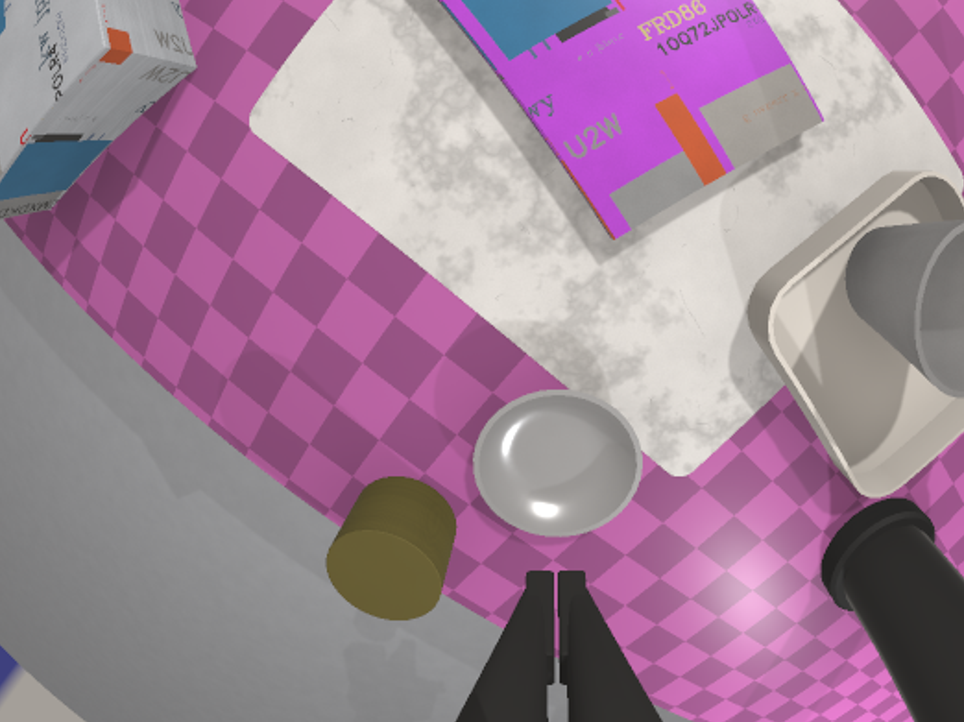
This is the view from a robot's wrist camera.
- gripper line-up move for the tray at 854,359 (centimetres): right by 16.6; up by 3.0
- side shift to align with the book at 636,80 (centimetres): right by 3.6
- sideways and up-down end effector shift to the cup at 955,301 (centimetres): right by 20.8; up by 7.3
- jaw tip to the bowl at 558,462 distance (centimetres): 13.7
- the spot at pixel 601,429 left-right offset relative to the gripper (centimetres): right by 2.5
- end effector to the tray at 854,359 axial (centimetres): 13.2
